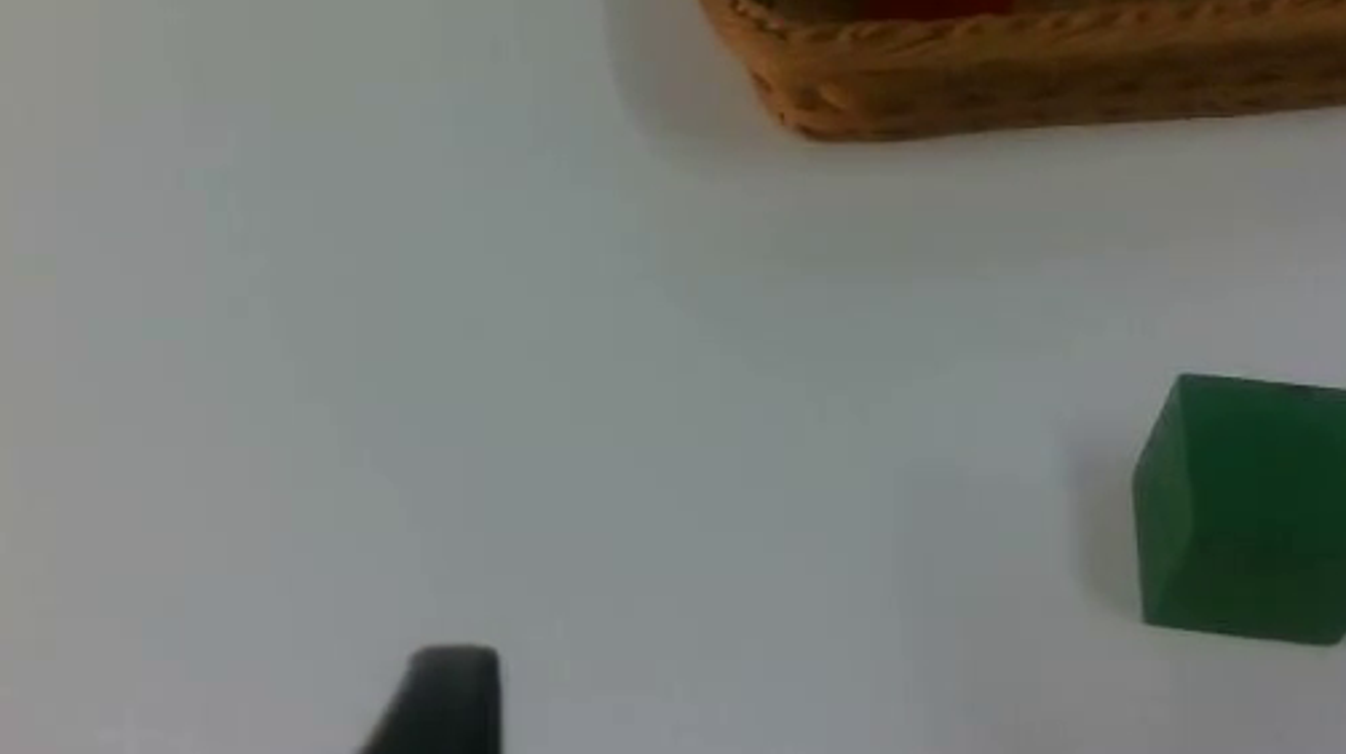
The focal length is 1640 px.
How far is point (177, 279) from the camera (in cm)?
52.7
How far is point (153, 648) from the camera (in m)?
0.44
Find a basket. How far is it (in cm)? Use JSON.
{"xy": [1007, 60], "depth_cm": 49.5}
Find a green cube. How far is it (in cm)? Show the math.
Position in the image: (1256, 506)
Edge pixels: (1246, 638), (1272, 383)
Size in pixels = sqrt((1272 - 1246)**2 + (638 - 383)**2) = 256 px
Real size ~ 6.7 cm
Distance from the camera = focal length * real size / size in pixels = 1640 * 6.7 / 256 = 42.9 cm
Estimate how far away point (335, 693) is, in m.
0.43
